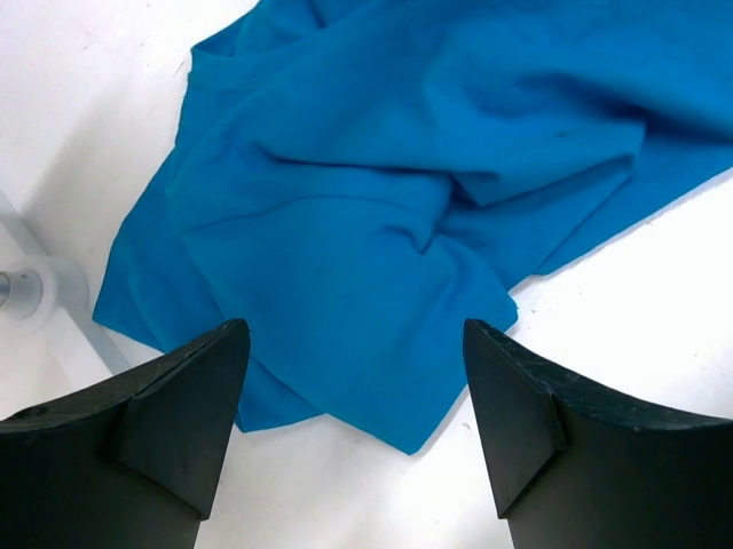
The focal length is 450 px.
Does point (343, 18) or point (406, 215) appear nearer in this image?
point (406, 215)

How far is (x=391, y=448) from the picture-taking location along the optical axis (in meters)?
0.252

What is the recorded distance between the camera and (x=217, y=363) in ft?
0.398

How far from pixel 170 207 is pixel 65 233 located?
135 millimetres

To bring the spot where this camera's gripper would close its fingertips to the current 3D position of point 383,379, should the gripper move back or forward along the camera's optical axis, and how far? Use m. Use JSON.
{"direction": "forward", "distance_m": 0.081}

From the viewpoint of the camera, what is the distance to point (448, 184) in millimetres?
221

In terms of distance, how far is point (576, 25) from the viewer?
21.7cm

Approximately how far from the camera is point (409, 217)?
0.713 ft

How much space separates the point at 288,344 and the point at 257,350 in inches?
0.88

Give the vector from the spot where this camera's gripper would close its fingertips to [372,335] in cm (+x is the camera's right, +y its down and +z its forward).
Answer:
(0.7, 1.1, 7.7)

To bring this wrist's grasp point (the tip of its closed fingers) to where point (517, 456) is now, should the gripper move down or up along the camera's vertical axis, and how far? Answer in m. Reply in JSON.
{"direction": "down", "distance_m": 0.021}

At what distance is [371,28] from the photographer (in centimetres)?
23.8

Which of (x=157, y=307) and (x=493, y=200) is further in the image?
(x=157, y=307)

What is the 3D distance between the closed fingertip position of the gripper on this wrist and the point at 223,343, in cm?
4.2

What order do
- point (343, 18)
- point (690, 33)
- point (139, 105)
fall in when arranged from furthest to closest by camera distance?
1. point (139, 105)
2. point (343, 18)
3. point (690, 33)

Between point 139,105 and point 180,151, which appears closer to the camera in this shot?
point 180,151

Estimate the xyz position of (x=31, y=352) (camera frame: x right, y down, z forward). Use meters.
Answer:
(-0.258, 0.055, 0.338)

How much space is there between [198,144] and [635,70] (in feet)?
0.754

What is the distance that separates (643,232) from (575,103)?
74 millimetres

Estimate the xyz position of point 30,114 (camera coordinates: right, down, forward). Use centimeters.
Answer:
(-27.8, -13.6, 36.4)

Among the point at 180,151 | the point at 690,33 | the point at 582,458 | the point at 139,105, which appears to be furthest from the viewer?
the point at 139,105

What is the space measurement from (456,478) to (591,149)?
182mm

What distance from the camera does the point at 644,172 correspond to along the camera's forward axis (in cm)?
21.9

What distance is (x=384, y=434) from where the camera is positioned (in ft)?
0.782

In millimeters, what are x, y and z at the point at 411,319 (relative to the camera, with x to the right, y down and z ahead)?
(21, 19, 221)

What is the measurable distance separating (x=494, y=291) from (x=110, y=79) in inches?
12.96

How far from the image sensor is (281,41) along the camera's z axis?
271mm
